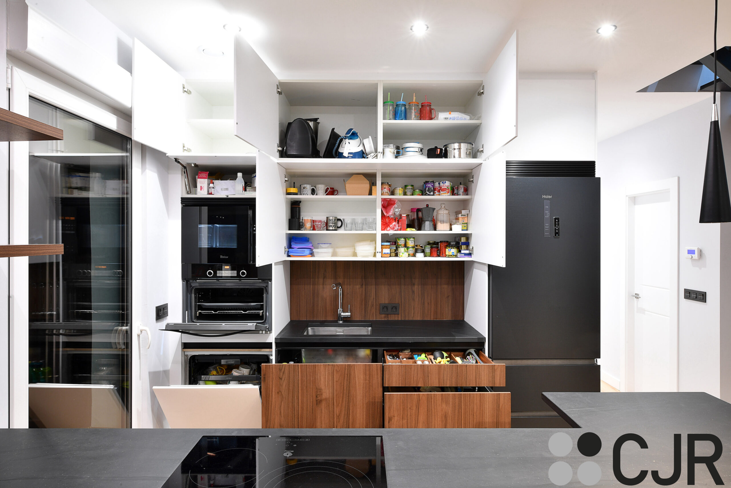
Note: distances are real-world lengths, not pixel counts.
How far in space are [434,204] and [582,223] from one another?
97 cm

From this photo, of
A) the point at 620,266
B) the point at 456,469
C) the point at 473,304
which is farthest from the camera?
the point at 620,266

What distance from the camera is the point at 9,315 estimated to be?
1398 mm

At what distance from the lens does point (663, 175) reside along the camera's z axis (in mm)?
3180

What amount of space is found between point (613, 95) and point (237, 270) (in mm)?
2932

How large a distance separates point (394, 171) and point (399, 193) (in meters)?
0.17

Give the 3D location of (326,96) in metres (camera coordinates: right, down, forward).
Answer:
(-0.27, -1.01, 2.64)

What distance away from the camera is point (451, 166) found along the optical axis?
2.45m

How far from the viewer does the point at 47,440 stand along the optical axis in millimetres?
1092

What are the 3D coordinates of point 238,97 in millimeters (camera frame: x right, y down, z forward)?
(-602, -690, 1810)

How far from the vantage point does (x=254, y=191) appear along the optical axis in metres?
2.46

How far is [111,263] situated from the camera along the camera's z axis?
2.02m

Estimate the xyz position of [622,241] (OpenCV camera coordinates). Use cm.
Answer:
(249, -2, 372)

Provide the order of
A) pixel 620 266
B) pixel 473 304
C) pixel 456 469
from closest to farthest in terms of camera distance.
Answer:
pixel 456 469 < pixel 473 304 < pixel 620 266

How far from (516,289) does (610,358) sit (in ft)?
8.02

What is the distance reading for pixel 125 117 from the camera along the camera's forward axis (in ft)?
6.87

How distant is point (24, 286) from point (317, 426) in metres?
1.48

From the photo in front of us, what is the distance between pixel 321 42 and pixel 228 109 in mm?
1022

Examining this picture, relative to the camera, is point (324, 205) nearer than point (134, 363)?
No

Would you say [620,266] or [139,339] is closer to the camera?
[139,339]

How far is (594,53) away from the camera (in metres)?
2.22

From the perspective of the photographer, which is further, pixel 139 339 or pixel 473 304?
pixel 473 304

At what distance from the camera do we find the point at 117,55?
201cm
